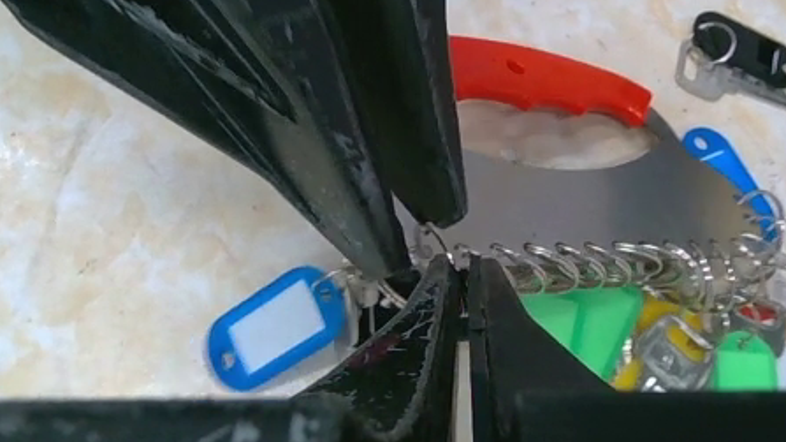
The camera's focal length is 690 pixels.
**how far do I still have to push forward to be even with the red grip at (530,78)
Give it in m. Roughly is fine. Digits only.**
0.10

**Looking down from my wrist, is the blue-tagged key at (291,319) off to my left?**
yes

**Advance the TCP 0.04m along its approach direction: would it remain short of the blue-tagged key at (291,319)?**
no

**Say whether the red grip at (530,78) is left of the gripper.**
no

